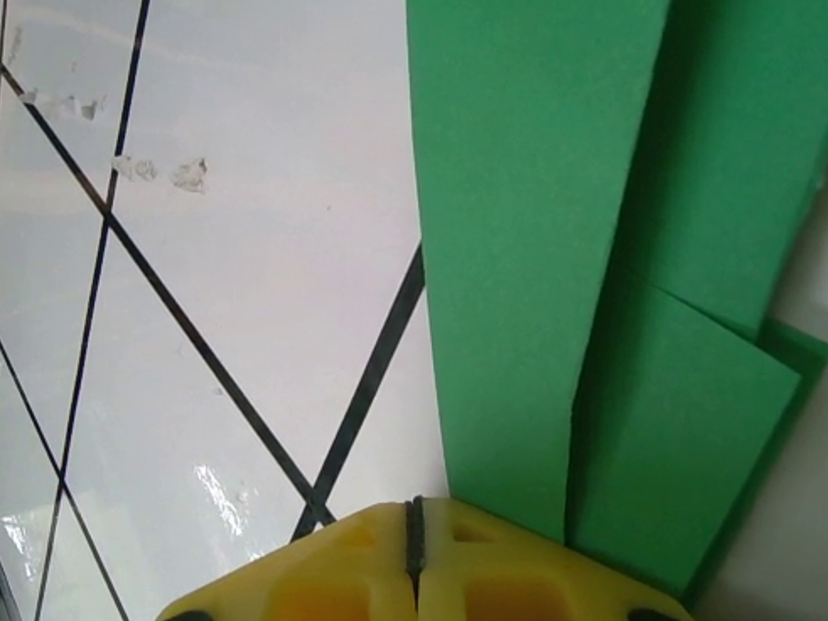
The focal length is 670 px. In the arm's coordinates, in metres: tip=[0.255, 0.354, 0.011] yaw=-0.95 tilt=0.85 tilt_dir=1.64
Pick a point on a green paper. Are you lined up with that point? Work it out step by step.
Green paper: pixel (683, 402)
Spot straight below the gripper: (442, 531)
Offset right in the image ≈ 0.036 m
Offset up in the image ≈ 0.025 m
Image right, in the arm's axes = (cos(yaw), sin(yaw)) = (cos(-0.95), sin(-0.95)) = (0.582, -0.813)
Image up, in the arm's axes = (-sin(yaw), cos(yaw)) = (0.813, 0.582)
Move = offset right × image right + offset up × image up = 0.036 × (0.582, -0.813) + 0.025 × (0.813, 0.582) = (0.041, -0.015) m
Goal = tip + move = (0.255, 0.354) + (0.041, -0.015) = (0.296, 0.339) m
Distance to move = √(0.041² + (-0.015)²) = 0.044 m
Lined up (within 0.02 m)? 0.044 ≥ 0.02, so no
